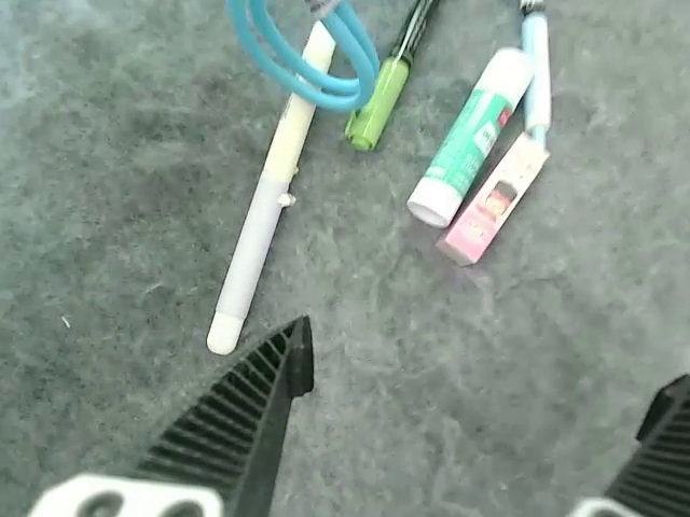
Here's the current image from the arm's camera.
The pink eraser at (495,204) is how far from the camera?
199mm
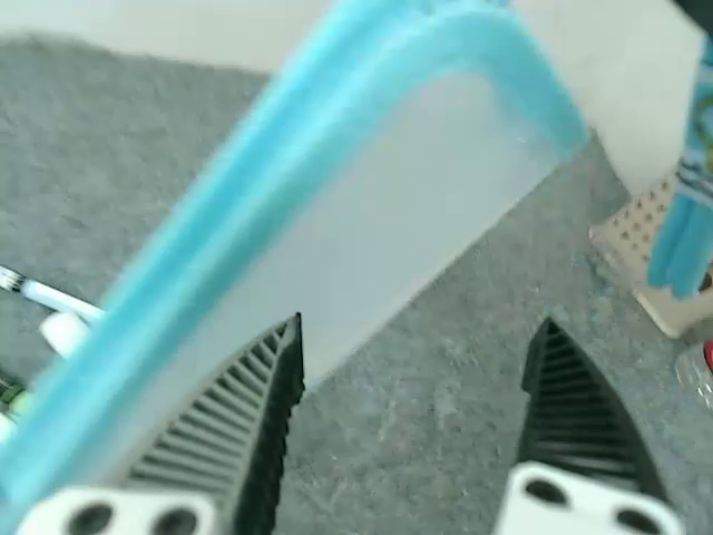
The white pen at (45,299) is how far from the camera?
289mm
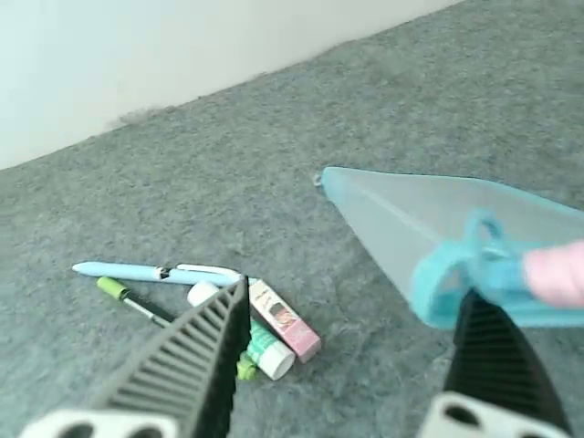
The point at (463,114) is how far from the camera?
339mm
